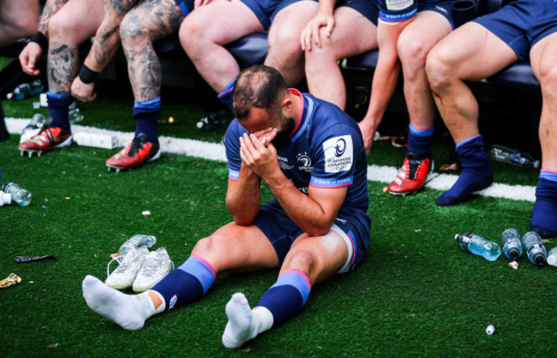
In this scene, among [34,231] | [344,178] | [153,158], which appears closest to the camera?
[344,178]

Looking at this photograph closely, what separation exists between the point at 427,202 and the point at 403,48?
82cm

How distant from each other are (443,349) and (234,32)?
2.51 m

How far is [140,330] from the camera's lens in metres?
2.05

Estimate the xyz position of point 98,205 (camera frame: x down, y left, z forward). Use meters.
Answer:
(0.14, 0.93, 3.23)

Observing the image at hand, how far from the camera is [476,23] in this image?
10.5 ft

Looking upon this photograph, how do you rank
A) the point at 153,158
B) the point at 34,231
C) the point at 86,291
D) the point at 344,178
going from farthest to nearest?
the point at 153,158 → the point at 34,231 → the point at 344,178 → the point at 86,291

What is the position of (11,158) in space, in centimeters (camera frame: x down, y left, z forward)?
(-13, 171, 398)

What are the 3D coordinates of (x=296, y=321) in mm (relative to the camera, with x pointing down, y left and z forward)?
(487, -63, 2127)

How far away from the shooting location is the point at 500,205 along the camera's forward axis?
10.7 feet

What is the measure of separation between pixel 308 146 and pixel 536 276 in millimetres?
1058

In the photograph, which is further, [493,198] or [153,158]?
[153,158]

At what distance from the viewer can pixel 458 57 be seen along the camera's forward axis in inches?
123

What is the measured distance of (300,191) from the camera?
2.44 meters

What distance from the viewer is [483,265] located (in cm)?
260

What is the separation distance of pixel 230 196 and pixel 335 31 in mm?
1504

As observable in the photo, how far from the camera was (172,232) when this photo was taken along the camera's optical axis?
2.92m

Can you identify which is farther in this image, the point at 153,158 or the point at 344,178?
the point at 153,158

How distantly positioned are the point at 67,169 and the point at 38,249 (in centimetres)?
124

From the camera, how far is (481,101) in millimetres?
4277

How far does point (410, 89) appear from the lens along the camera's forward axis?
3377mm

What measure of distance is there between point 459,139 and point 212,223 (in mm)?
1382

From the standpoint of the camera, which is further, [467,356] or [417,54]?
[417,54]
